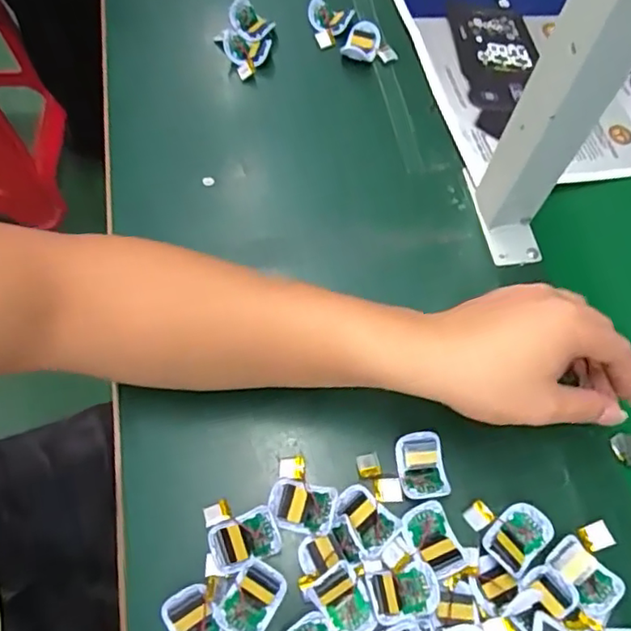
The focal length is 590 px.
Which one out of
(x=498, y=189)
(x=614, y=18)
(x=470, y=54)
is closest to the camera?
(x=614, y=18)

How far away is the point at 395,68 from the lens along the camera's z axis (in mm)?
561

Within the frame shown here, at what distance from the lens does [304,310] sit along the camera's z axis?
0.336 metres

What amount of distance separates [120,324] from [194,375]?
0.056m

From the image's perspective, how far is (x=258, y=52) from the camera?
549 millimetres

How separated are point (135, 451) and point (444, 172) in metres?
0.337

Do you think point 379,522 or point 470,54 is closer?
point 379,522

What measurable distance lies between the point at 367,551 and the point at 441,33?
48.6 cm

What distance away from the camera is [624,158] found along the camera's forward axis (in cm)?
53.8

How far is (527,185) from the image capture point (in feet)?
1.429

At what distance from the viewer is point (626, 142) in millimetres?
547

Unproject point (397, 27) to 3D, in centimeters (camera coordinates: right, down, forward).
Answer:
(8.1, -28.6, 58.4)

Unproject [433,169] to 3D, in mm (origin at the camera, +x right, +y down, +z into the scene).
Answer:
(102, -126, 509)

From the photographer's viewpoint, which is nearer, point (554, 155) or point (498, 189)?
point (554, 155)

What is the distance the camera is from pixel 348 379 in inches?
14.09

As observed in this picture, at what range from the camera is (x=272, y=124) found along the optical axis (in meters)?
0.979

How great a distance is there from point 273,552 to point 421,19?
1.686ft

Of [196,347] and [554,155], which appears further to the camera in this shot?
[554,155]

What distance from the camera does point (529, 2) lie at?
61.8 cm

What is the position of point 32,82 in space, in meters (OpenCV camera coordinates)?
(-0.661, -0.546, 1.377)

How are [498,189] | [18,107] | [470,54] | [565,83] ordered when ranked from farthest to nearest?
1. [18,107]
2. [470,54]
3. [498,189]
4. [565,83]

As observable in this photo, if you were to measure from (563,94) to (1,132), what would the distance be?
1.180 meters

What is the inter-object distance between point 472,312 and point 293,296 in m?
0.109
